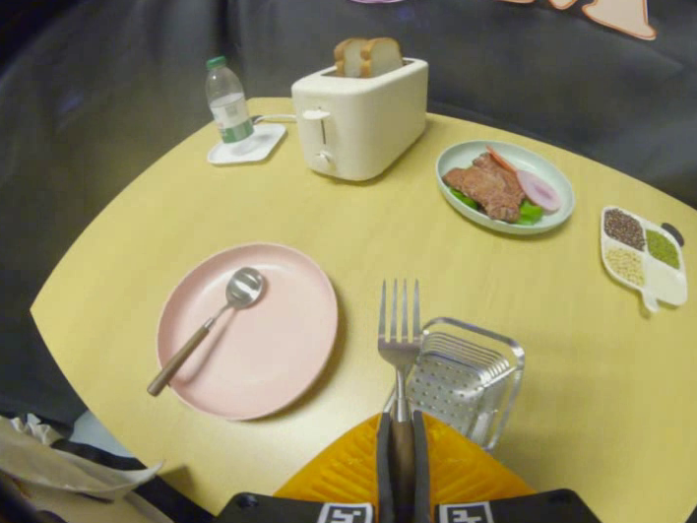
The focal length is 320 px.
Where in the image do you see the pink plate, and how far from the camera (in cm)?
(281,357), 31.0 cm

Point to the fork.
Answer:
[399, 332]

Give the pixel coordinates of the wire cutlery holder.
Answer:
[466, 381]

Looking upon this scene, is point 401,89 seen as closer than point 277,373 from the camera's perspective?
No

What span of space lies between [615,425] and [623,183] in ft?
1.577

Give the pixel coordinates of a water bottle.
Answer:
(228,100)

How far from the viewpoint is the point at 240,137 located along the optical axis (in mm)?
523

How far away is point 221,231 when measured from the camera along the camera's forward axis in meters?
0.443

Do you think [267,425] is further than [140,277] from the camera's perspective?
No

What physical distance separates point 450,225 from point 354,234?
0.396 feet

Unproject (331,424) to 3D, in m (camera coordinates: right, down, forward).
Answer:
(-0.022, 0.172, 0.267)

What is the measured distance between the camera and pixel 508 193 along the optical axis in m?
0.353

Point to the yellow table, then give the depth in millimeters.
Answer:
(605,396), 222 millimeters

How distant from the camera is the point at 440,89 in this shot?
592mm

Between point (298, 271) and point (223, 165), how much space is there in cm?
34.1

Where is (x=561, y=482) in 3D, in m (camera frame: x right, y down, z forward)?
(0.190, 0.238, 0.181)

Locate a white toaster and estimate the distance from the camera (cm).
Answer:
(359,120), 35.9 cm

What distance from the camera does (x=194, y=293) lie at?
0.360 meters

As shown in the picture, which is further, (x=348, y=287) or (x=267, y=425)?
(x=348, y=287)

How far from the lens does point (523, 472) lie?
200 mm

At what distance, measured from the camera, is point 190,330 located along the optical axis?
0.340 metres

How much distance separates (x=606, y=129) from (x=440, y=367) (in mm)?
622

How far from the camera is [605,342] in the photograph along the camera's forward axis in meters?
0.259
